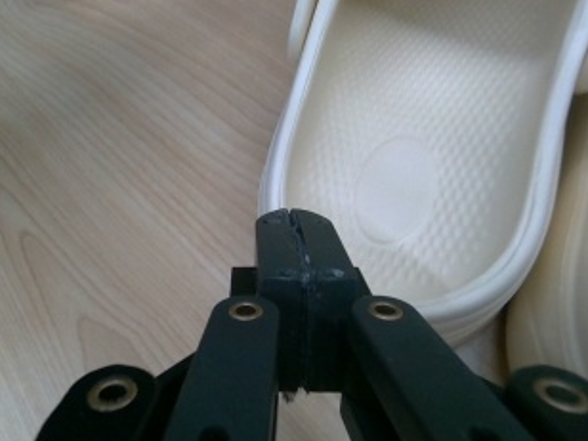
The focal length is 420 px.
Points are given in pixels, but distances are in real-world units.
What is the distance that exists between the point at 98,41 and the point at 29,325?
0.593 feet

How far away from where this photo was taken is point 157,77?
0.23m

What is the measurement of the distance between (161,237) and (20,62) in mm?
177

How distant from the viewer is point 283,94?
0.21 metres

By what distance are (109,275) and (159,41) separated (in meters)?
0.15

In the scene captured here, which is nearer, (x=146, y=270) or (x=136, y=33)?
(x=146, y=270)

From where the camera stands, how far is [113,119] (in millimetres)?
217

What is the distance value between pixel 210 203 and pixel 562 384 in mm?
148

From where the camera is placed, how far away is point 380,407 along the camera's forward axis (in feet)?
0.22

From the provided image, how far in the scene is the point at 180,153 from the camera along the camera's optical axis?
0.20 metres

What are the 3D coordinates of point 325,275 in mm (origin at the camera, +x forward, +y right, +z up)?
(79, 6, -10)

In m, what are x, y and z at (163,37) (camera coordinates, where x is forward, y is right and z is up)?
(0.246, -0.080, 0.111)

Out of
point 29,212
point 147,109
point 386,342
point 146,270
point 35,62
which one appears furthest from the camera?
point 35,62

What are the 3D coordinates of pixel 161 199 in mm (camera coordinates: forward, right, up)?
(188, -62, 10)

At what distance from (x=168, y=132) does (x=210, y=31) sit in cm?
7.8

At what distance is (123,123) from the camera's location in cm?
21.4

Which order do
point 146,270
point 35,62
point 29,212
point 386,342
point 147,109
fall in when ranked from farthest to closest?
point 35,62 → point 147,109 → point 29,212 → point 146,270 → point 386,342

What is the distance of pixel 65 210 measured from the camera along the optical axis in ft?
0.62

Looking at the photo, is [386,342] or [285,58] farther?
[285,58]

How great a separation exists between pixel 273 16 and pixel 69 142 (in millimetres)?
137

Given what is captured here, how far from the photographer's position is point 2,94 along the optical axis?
23.8cm

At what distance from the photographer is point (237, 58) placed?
0.751 ft

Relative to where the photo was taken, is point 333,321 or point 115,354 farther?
point 115,354
